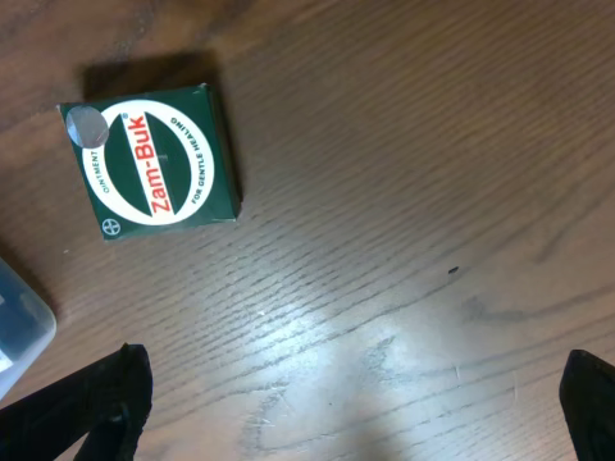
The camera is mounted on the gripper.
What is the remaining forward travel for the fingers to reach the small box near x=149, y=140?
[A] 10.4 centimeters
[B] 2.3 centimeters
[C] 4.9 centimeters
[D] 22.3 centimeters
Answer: A
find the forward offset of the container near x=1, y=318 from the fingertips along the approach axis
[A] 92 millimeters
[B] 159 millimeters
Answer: A
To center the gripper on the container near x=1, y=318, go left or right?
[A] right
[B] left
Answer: B
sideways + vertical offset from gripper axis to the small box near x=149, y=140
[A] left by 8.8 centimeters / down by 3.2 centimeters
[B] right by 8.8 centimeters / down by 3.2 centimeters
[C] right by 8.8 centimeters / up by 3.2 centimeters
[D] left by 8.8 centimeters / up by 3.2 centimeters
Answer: D
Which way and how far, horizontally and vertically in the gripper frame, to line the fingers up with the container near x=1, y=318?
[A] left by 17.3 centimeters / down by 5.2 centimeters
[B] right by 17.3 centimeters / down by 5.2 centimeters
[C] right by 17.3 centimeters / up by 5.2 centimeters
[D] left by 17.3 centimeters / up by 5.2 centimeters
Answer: A
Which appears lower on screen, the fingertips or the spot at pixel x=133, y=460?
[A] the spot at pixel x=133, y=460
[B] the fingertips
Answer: A
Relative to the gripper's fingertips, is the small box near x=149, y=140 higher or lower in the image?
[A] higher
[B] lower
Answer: A
